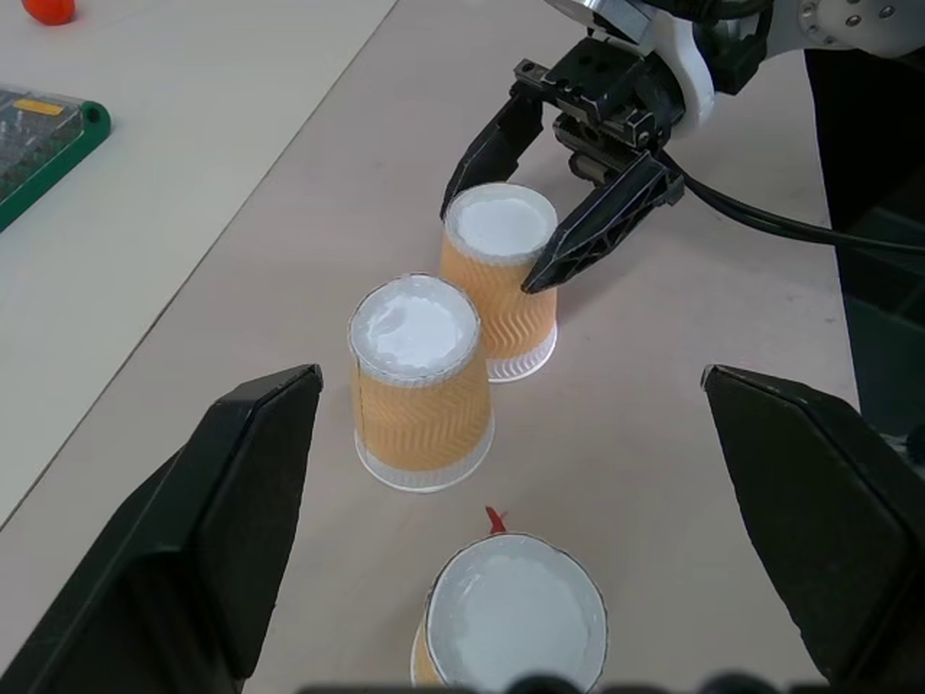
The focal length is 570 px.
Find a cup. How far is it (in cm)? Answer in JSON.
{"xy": [422, 404], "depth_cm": 22.1}
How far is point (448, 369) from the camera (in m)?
0.213
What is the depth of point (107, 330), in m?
0.329
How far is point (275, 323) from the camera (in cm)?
33.1
